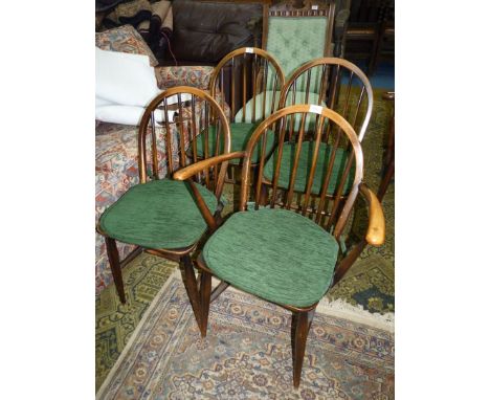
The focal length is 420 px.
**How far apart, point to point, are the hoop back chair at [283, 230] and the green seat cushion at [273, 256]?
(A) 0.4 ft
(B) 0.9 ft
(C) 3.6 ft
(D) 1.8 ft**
(A)

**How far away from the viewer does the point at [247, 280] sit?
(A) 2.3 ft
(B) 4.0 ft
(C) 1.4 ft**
(B)

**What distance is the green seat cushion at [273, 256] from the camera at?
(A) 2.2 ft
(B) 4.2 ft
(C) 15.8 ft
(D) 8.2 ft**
(B)

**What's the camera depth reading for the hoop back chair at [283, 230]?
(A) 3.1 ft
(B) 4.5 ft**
(B)

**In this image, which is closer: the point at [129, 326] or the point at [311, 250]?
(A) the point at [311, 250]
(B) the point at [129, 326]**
(A)

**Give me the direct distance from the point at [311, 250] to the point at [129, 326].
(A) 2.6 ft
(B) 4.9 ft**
(A)

